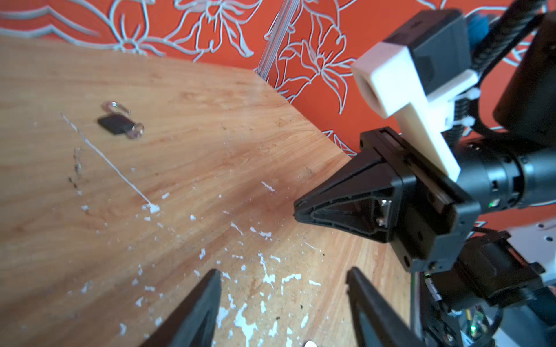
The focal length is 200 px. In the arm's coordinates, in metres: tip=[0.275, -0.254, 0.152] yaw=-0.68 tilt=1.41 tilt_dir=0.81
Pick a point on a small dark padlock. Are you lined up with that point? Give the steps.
Small dark padlock: at (114, 122)
Going straight down, the gripper lands: below the picture
Gap right in the picture ≈ -0.196 m
Gap up in the picture ≈ 0.208 m
Picture right, in the arm's axes = (cos(yaw), sin(yaw)) = (cos(-0.68), sin(-0.68)) = (0.778, -0.629)
Picture up, in the arm's axes = (-sin(yaw), cos(yaw)) = (0.629, 0.778)
Move = gap right × picture right + gap up × picture up = -0.196 × (0.778, -0.629) + 0.208 × (0.629, 0.778) = (-0.022, 0.285) m
New position = tip + move = (0.275, -0.254) + (-0.022, 0.285) = (0.253, 0.031) m
Distance to move = √((-0.022)² + 0.285²) = 0.286 m
Lined up (within 0.02 m)? 0.286 ≥ 0.02, so no
